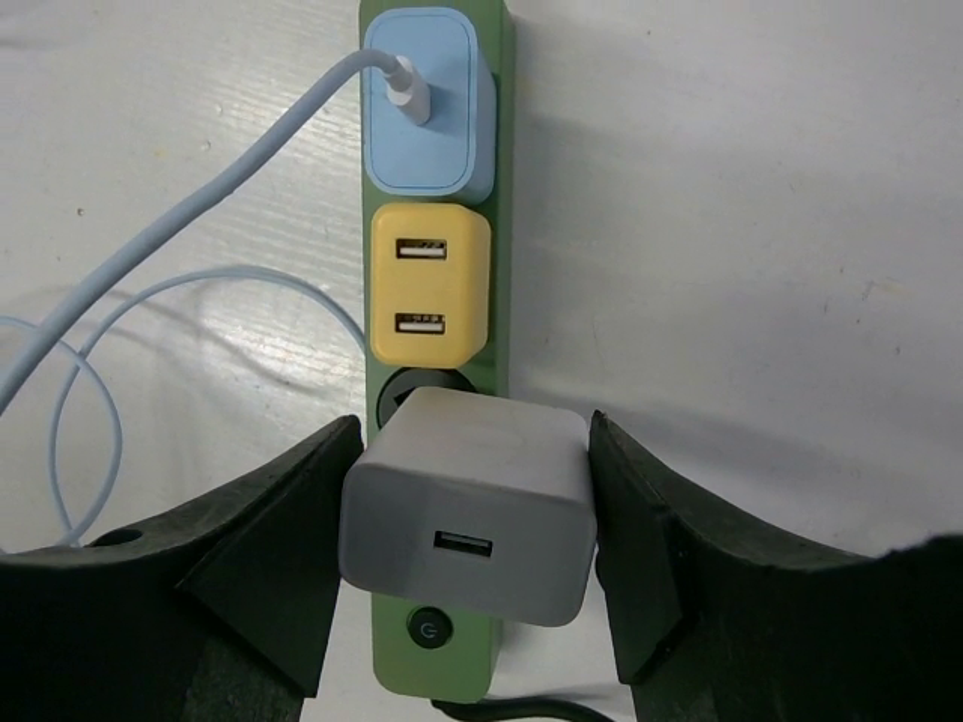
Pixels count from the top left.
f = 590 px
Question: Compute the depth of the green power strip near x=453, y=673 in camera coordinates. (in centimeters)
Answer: 22 cm.

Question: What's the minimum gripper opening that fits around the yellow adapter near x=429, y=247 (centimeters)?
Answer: 3 cm.

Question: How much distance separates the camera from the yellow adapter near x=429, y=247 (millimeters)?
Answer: 142 mm.

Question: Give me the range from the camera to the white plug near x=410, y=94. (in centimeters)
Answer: 12 cm.

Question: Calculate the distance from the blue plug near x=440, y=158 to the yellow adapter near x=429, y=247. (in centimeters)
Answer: 2 cm.

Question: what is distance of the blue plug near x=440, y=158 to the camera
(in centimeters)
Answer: 14 cm.

